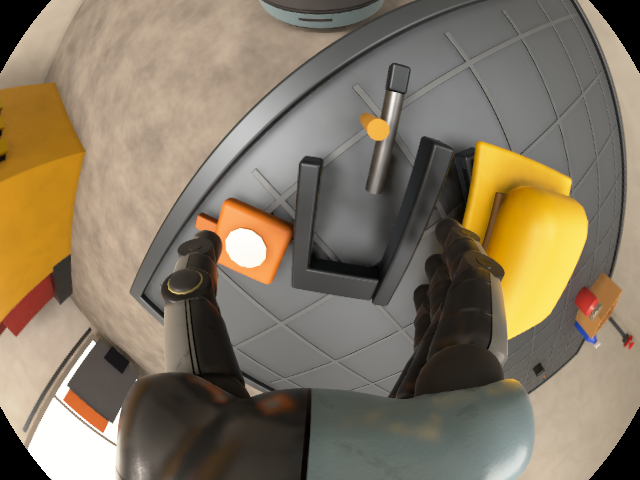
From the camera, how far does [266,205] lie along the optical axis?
245 millimetres

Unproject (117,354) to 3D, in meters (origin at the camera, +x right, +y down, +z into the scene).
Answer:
(-3.257, 1.841, 2.046)

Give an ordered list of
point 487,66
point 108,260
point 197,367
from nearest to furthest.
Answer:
point 197,367, point 487,66, point 108,260

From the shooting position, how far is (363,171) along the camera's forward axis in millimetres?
223

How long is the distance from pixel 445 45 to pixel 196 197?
0.346m

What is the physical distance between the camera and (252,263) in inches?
9.86

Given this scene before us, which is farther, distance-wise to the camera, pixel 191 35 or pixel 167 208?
pixel 167 208

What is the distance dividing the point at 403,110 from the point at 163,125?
1296 mm

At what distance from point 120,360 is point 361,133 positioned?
4.243 metres

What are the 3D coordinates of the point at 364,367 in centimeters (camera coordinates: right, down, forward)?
(9.1, 26.0, 38.4)

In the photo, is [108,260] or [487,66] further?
[108,260]

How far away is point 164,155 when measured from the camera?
960mm

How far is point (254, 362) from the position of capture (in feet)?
1.281

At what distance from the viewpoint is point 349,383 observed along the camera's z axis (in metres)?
0.419

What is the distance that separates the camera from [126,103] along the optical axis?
2.587 ft

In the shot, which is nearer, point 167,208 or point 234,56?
point 234,56

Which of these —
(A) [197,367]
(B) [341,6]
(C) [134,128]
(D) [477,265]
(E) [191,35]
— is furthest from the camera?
(C) [134,128]

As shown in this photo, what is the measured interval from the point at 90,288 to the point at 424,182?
3413 millimetres

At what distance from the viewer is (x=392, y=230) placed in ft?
0.753

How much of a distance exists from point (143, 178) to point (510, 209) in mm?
1608

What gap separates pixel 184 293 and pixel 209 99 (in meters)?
1.157

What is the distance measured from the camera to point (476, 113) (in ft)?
0.587

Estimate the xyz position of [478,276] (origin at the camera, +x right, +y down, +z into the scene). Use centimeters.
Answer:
(6.2, 1.4, 6.8)
